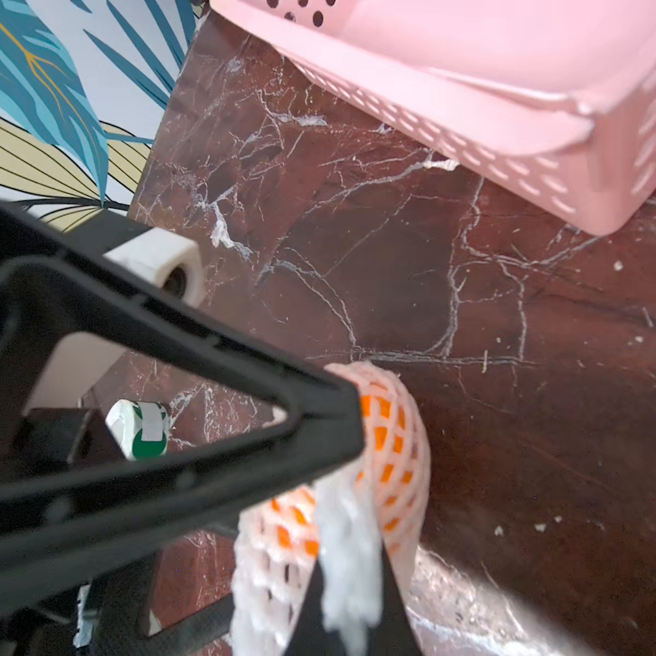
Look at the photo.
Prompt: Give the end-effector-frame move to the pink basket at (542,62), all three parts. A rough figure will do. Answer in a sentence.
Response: Expressed in the hand's own frame, the displacement to the pink basket is 4 inches right, 4 inches up and 6 inches forward.

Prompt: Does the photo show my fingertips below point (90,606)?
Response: No.

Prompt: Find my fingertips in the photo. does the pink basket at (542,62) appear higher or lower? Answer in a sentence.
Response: In the photo, the pink basket at (542,62) appears higher than the fingertips.

